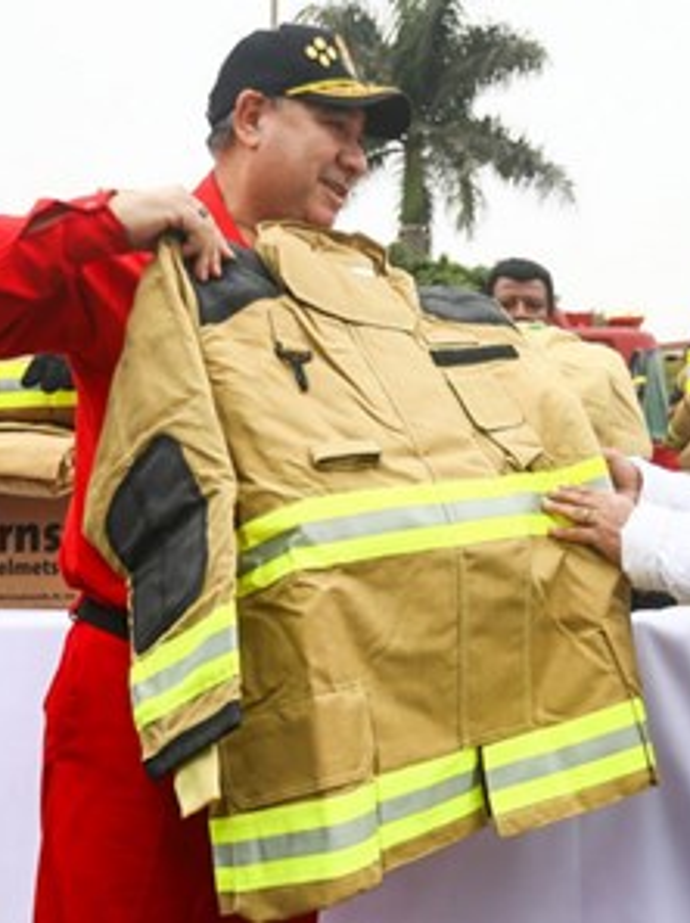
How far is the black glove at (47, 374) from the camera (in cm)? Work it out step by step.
Opposite edges: (20, 380), (73, 380)
Real size ≈ 11.6 cm
Size in the image = 73 - 20 = 53 px
Focal length ≈ 1240 px
Depth = focal length * real size / size in the image = 1240 * 11.6 / 53 = 271.4 cm
